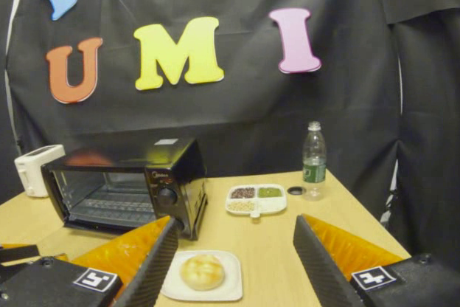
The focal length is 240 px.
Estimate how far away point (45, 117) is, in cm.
86.1
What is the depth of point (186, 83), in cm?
86.3
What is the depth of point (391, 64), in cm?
76.9
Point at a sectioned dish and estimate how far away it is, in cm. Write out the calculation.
Location: (256, 199)
Edge pixels: (225, 201), (287, 201)
Apparent size = 287 - 225 = 62 px
Real size ≈ 16.2 cm
Depth = focal length * real size / apparent size = 240 * 16.2 / 62 = 62.7 cm
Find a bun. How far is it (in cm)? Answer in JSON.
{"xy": [201, 271], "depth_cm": 28.6}
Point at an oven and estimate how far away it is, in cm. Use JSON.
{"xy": [127, 183], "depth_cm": 63.1}
